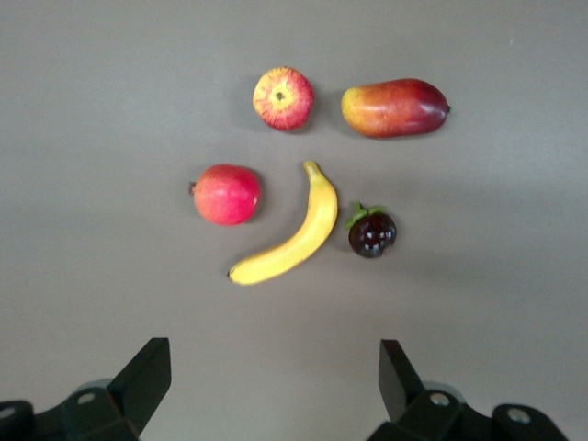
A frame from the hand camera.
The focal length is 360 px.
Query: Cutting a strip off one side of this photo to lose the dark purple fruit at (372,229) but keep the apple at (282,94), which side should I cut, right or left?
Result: right
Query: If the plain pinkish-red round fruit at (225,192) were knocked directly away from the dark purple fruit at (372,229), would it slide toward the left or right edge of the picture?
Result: left
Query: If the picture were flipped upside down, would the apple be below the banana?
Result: yes
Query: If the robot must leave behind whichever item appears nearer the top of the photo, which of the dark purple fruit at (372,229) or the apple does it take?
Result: the dark purple fruit
